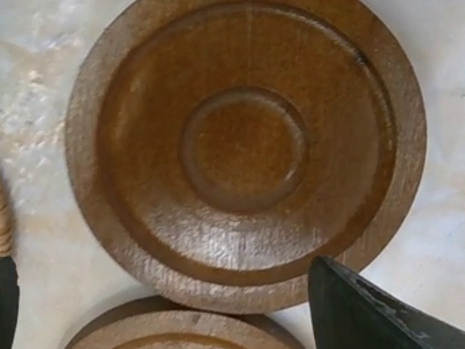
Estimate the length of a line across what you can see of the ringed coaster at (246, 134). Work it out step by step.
True size ≈ 10.9 cm
Edges: (90, 224), (400, 47)
Apparent size = √((400 - 90)² + (224 - 47)²) = 357 px
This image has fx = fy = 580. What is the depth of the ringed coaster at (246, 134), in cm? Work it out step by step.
Distance from the camera = focal length · true size / apparent size = 580 · 10.9 / 357 = 17.7 cm
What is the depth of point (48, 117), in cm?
18.8
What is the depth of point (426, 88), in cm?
17.6
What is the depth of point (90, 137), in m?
0.181
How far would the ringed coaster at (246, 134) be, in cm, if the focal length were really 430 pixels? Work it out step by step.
Distance from the camera = focal length · true size / apparent size = 430 · 10.9 / 357 = 13.1 cm
